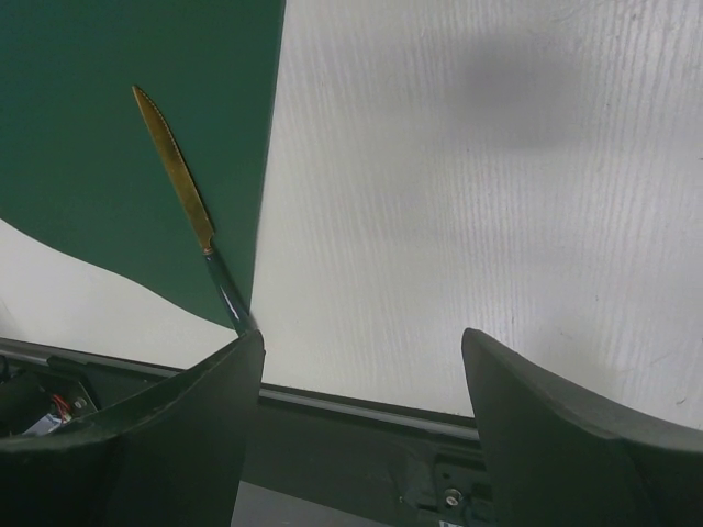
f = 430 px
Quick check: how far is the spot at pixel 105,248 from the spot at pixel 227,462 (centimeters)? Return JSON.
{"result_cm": 31.0}
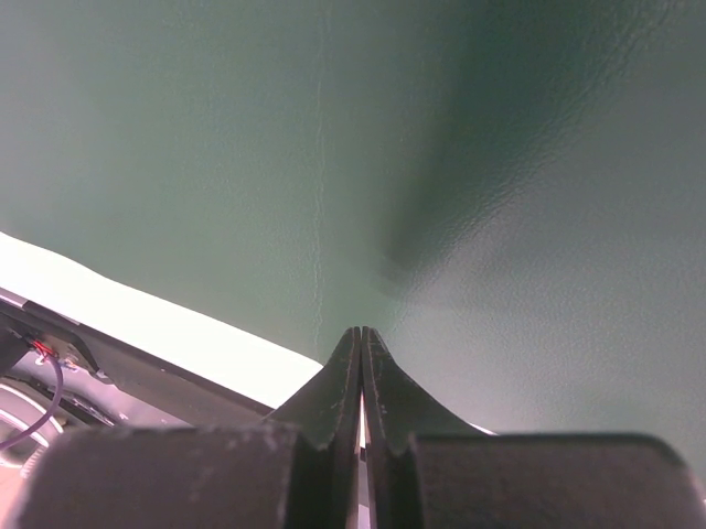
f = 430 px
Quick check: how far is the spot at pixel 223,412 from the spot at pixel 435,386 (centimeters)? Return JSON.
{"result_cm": 23.7}
